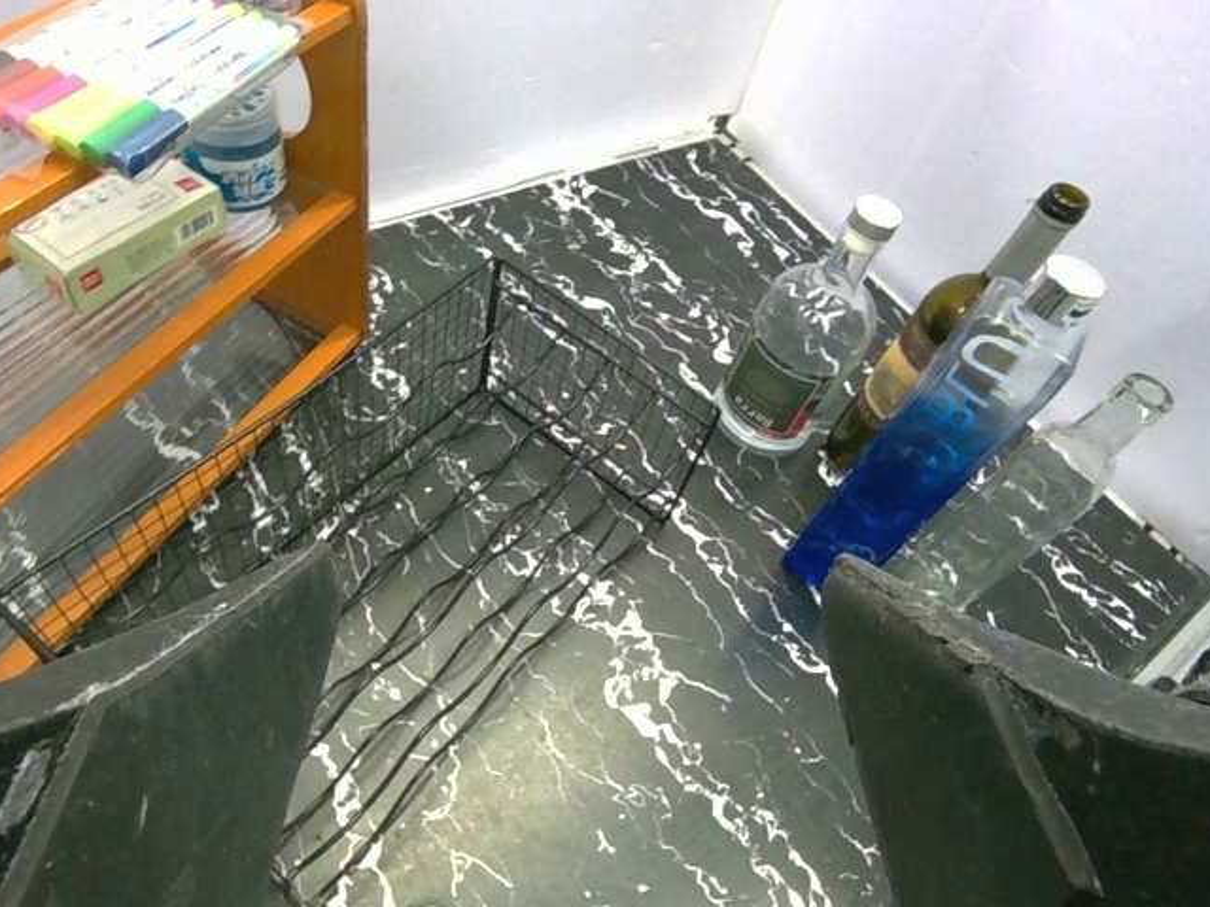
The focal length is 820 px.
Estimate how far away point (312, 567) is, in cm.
13.7
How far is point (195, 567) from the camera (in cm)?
56.0
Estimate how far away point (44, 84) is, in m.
0.356
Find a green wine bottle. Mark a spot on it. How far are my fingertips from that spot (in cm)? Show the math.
Where the fingertips would meet: pixel (573, 559), depth ≈ 14.9 cm
Green wine bottle: pixel (1059, 206), depth ≈ 50.6 cm
Ahead = object depth − fingertip depth = 50.6 − 14.9 = 35.7 cm
Right of the fingertips ≈ 29.8 cm
Down from the fingertips ≈ -17.7 cm
Total distance = √(ahead² + right² + down²) = √(35.7² + 29.8² + (-17.7)²) = 49.8 cm
